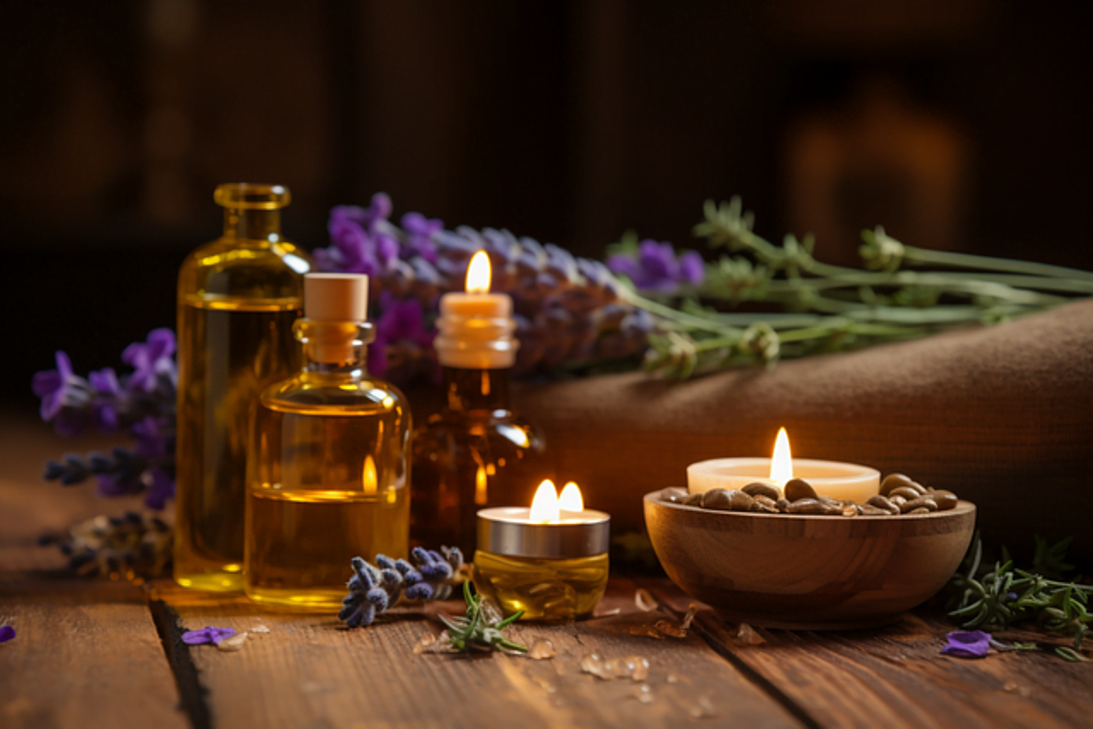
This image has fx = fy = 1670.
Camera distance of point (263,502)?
0.502 m

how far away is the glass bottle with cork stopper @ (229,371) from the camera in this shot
0.528 m

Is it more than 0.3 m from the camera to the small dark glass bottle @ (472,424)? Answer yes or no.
yes

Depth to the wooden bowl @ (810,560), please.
0.463 m

